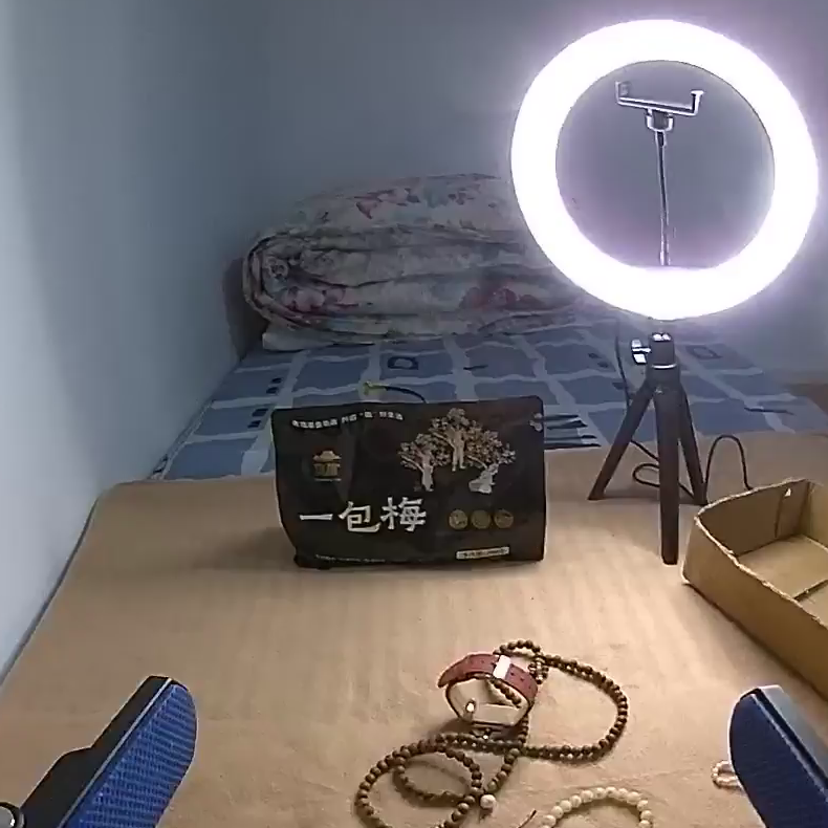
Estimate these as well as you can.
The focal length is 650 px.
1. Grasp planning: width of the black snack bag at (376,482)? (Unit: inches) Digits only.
5.6
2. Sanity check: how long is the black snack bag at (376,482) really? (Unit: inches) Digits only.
9.1
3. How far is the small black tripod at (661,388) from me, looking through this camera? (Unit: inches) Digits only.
21.8
